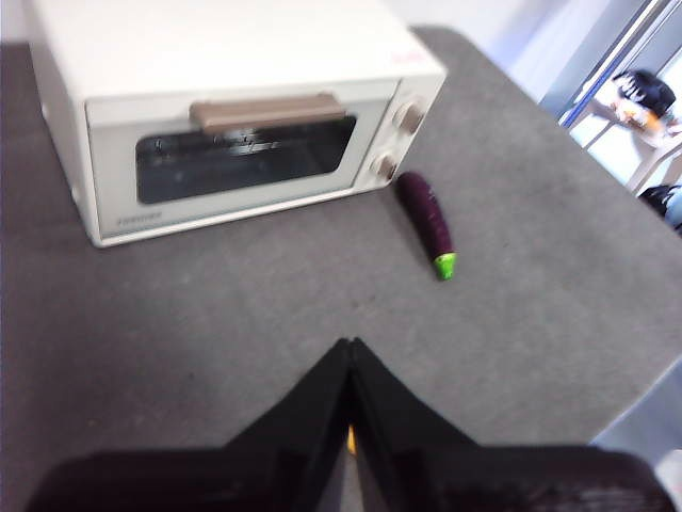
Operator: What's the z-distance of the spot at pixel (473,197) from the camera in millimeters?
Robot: I'd estimate 727 mm.
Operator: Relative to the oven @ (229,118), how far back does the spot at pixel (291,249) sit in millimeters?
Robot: Looks like 187 mm.
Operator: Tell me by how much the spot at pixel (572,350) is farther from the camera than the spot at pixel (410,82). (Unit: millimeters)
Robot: 122 mm behind.
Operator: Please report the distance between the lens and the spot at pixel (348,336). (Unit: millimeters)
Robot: Roughly 517 mm from the viewpoint.
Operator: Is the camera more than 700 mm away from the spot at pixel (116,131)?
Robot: Nope.
